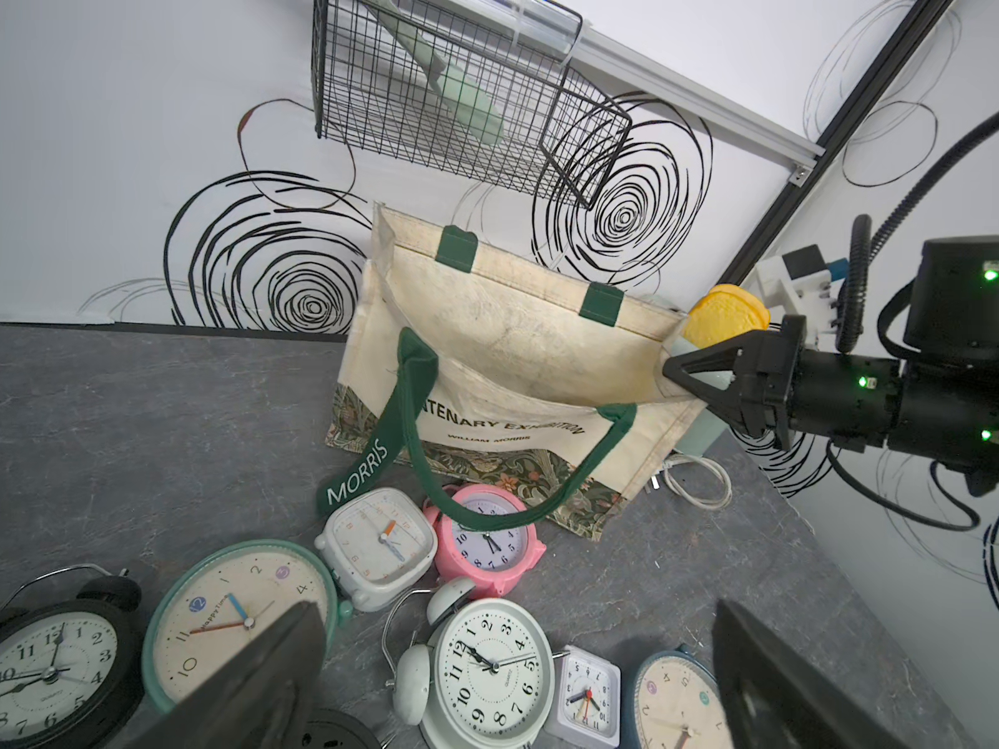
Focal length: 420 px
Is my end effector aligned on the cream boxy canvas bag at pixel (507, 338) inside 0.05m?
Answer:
nope
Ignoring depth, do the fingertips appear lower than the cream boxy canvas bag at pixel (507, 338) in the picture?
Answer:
yep
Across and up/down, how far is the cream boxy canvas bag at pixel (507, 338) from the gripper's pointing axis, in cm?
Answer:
left by 1cm and down by 7cm
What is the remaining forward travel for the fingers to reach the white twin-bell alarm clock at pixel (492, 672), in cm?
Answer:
roughly 14cm
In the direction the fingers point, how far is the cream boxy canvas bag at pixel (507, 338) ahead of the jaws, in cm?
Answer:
roughly 32cm
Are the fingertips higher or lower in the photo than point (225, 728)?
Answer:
higher
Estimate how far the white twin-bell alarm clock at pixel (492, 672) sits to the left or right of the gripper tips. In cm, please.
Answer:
left by 2cm
